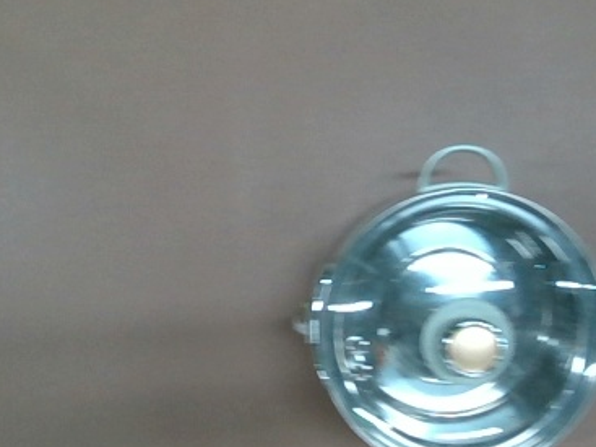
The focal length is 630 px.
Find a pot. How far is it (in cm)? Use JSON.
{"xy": [457, 319], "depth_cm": 47.7}
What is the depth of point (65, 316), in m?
0.65
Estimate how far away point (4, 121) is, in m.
0.63
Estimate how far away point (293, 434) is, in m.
0.67
